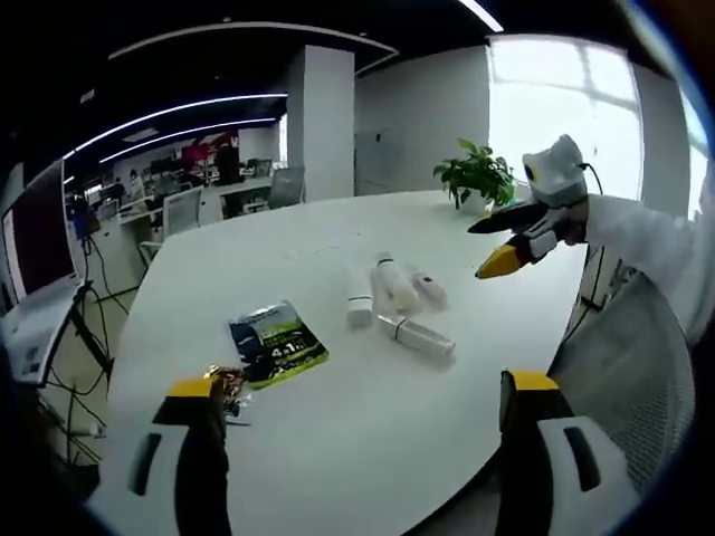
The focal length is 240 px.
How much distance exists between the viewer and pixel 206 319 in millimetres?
350

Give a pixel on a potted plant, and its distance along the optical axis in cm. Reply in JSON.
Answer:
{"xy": [478, 173], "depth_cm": 88.9}

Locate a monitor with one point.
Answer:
[39, 240]

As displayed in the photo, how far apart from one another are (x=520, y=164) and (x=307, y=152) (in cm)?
245.5

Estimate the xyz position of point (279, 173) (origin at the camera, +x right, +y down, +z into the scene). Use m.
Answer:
(-0.830, -0.948, 2.137)

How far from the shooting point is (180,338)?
11.76 inches

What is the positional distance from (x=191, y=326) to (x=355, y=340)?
0.293 m

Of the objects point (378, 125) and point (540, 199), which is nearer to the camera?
point (540, 199)

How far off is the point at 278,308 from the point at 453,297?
31.9cm

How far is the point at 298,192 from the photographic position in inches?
80.35

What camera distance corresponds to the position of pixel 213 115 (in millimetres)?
3498

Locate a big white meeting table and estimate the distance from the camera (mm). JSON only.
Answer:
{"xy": [335, 369], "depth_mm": 283}

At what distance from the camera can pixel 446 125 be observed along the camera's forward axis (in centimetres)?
234.7

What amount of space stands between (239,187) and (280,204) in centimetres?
60.5

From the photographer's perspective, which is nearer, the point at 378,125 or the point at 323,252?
the point at 323,252

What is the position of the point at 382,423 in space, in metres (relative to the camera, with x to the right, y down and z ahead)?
(0.022, 0.167, 0.213)

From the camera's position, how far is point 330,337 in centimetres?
33.3

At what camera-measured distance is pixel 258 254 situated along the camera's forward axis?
59.5 cm

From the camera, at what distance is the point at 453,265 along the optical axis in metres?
0.542

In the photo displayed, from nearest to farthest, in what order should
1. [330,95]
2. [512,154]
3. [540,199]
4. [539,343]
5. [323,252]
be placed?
[540,199] → [539,343] → [323,252] → [512,154] → [330,95]
